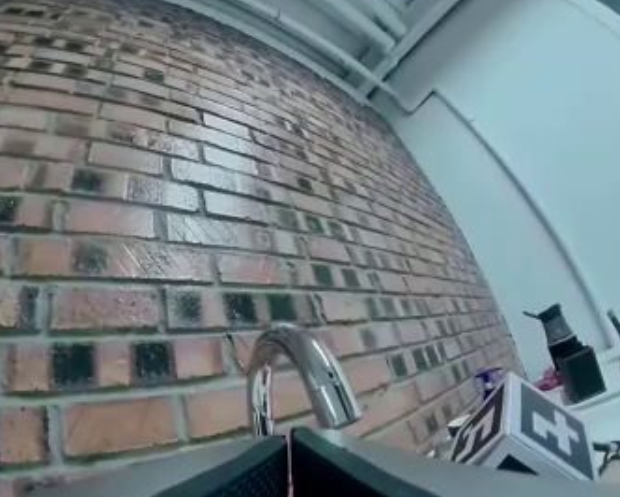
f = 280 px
**Depth to the spot at pixel (x=490, y=213), please. Round it. Tell me briefly.**
Looks like 133 cm.

**Estimate how far the spot at pixel (x=350, y=236) lies from the spot at pixel (x=402, y=428) in the physical scene. Round it. Tell me briefly.**
About 41 cm.

**How far is the spot at pixel (x=394, y=303) from where the picture was taken? Round it. Tell me briefly.**
61 cm from the camera.

**What is the depth value of the spot at pixel (x=148, y=73)? Round it. Tell me briefly.**
Looks like 52 cm.

